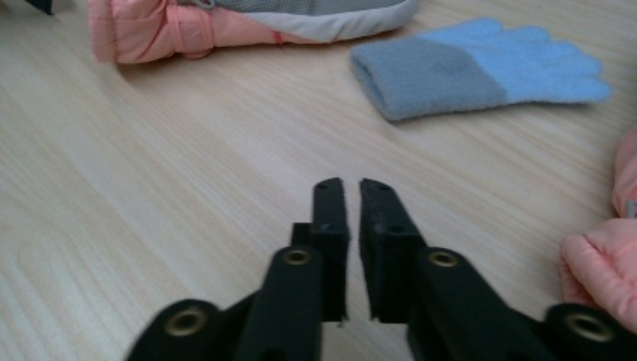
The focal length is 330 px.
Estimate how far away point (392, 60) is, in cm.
17.5
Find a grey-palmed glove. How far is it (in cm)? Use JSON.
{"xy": [248, 23], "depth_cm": 18.5}
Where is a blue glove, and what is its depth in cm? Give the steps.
Pixel: (481, 69)
Edge pixels: (356, 77), (590, 55)
Size in pixels = √((590 - 356)² + (77 - 55)²) = 235 px
True size ≈ 13.5 cm
Depth = focal length × true size / size in pixels = 330 × 13.5 / 235 = 19.0 cm
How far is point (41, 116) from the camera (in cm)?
17.9
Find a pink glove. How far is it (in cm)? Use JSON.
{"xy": [604, 266], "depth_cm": 11.1}
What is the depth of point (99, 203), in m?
0.151
